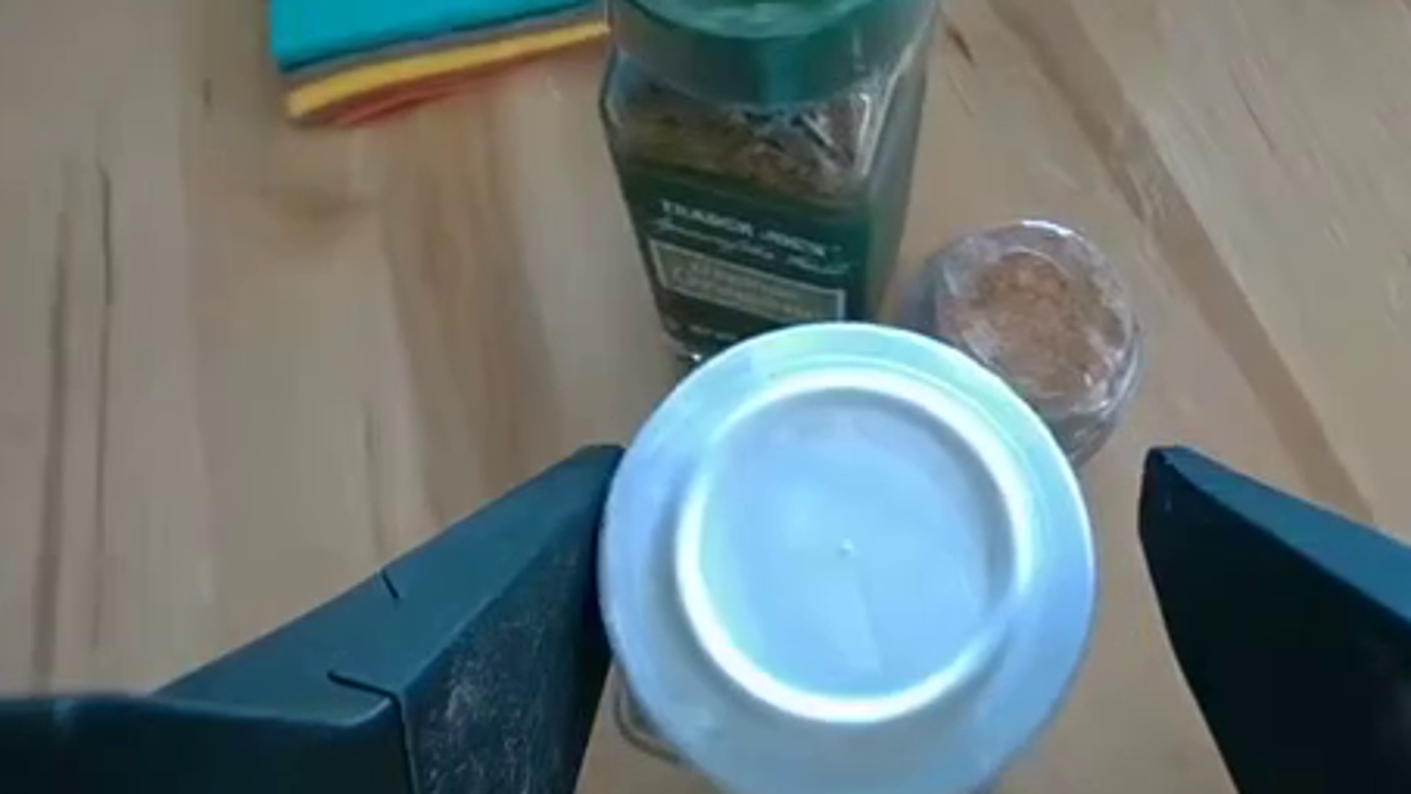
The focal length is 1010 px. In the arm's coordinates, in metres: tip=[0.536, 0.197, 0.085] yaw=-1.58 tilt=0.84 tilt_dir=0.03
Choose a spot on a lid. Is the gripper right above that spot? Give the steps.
Lid: pixel (848, 558)
Going straight down, the gripper lands at: (892, 486)
Offset right in the picture ≈ -0.005 m
Offset up in the picture ≈ -0.012 m
Picture right, in the arm's axes = (cos(yaw), sin(yaw)) = (cos(-1.58), sin(-1.58)) = (-0.009, -1.000)
Picture up, in the arm's axes = (-sin(yaw), cos(yaw)) = (1.000, -0.009)
Move = offset right × picture right + offset up × picture up = -0.005 × (-0.009, -1.000) + (-0.012) × (1.000, -0.009) = (-0.012, 0.005) m
Target = tip + move = (0.536, 0.197) + (-0.012, 0.005) = (0.524, 0.202) m
Length of the move = √((-0.012)² + 0.005²) = 0.013 m
Lined up (within 0.02 m)? 0.013 < 0.02, so yes
